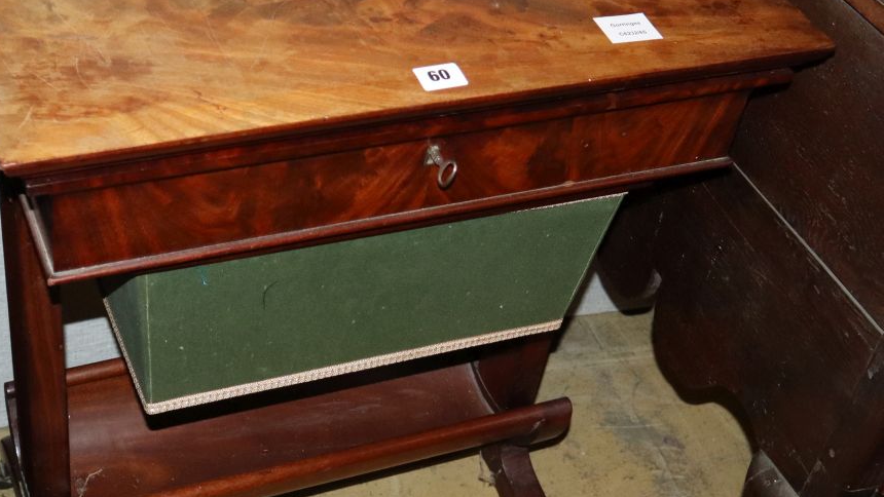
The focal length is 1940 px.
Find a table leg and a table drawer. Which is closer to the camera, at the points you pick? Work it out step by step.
Table leg: at (37, 368), depth ~ 166.3 cm
Table drawer: at (379, 182), depth ~ 148.9 cm
Depths: 148.9 < 166.3
Closer: table drawer
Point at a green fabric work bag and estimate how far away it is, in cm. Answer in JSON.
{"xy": [352, 301], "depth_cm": 161.9}
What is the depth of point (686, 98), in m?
1.549
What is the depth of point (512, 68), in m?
1.456
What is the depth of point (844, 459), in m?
1.622
